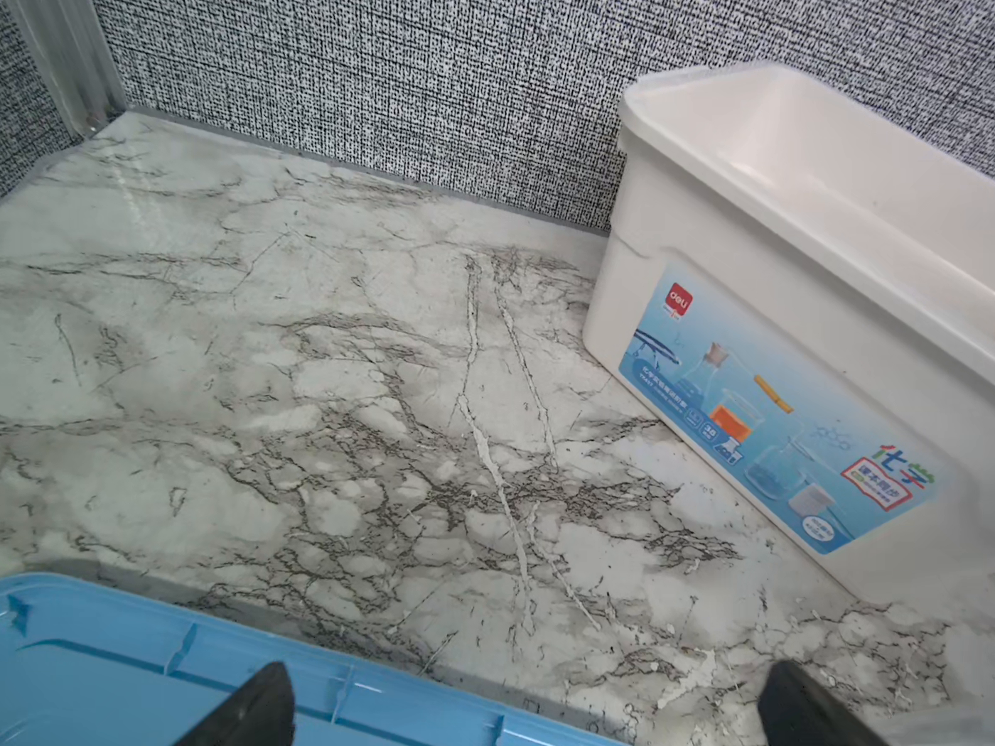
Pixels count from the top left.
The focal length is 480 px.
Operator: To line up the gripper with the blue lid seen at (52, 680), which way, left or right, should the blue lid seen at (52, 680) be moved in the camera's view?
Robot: right
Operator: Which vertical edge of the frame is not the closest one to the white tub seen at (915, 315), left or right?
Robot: left
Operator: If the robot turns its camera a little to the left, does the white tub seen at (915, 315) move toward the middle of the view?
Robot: no
